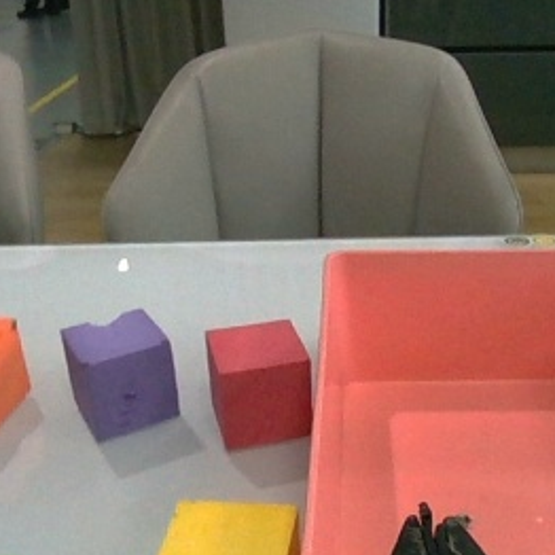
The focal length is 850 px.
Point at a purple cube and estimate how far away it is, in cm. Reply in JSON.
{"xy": [121, 365], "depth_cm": 55.0}
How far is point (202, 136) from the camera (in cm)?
102.7
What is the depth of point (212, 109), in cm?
102.7
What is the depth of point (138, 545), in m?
0.485
